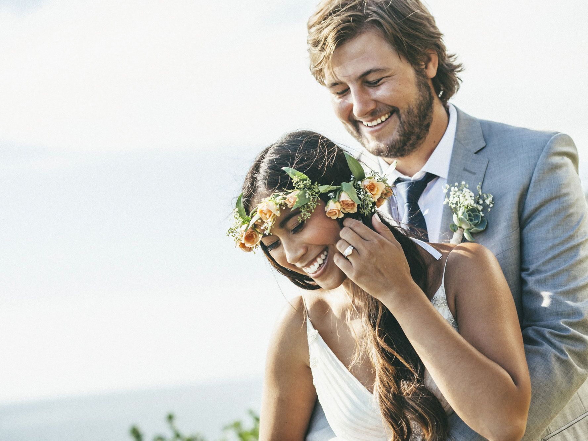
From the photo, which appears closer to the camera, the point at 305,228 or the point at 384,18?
the point at 305,228

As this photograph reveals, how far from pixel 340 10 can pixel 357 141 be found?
0.97m

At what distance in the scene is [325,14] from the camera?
4.60m

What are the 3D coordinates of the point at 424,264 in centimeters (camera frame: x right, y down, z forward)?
(71, 24, 346)

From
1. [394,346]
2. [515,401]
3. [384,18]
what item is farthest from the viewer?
[384,18]

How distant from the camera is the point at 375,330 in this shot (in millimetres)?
3443

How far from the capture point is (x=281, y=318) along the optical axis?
3.99 meters

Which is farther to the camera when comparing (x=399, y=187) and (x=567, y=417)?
(x=399, y=187)

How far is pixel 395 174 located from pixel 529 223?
3.74 ft

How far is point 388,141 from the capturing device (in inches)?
179

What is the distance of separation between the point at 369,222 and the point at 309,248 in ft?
1.31

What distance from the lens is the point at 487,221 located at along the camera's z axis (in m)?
4.04

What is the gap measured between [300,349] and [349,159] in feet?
3.99

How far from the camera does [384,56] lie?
4383mm

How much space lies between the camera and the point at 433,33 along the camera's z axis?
4.83m

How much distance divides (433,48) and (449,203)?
1398 mm

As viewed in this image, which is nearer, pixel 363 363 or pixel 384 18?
pixel 363 363

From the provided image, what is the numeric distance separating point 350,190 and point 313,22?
76.6 inches

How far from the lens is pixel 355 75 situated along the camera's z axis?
14.3 ft

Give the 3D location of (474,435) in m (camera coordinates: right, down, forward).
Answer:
(0.91, 1.08, 3.18)

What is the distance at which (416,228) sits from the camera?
13.1 feet

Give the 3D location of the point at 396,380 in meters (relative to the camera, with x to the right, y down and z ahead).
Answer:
(0.54, 0.85, 3.36)

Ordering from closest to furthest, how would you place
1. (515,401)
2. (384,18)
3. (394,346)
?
(515,401) → (394,346) → (384,18)
